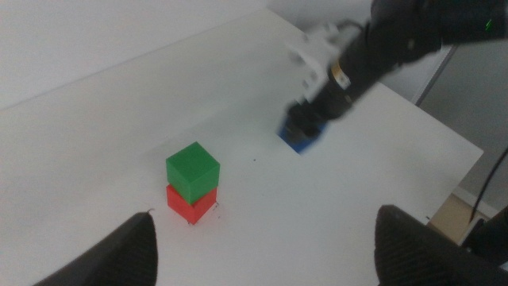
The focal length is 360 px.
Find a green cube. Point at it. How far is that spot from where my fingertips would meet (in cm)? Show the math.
Where the fingertips would meet: at (265, 236), depth: about 11.9 cm
Green cube: at (193, 167), depth: about 44.5 cm
Ahead = object depth - fingertip depth = 44.5 - 11.9 = 32.6 cm
Right of the fingertips: about -7.9 cm
Down from the fingertips: about -0.1 cm
Distance = sqrt(ahead^2 + right^2 + down^2) = sqrt(32.6^2 + (-7.9)^2 + (-0.1)^2) = 33.5 cm
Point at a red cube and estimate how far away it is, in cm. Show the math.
Position in the image: (193, 210)
Opposite edges: (167, 203), (211, 206)
Size in pixels = sqrt((211 - 167)^2 + (206 - 203)^2) = 44 px
Physical size: about 6.2 cm
Depth = focal length * physical size / size in pixels = 360 * 6.2 / 44 = 50.7 cm
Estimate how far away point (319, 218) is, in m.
0.552
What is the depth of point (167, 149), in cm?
60.5
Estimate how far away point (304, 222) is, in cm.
54.4
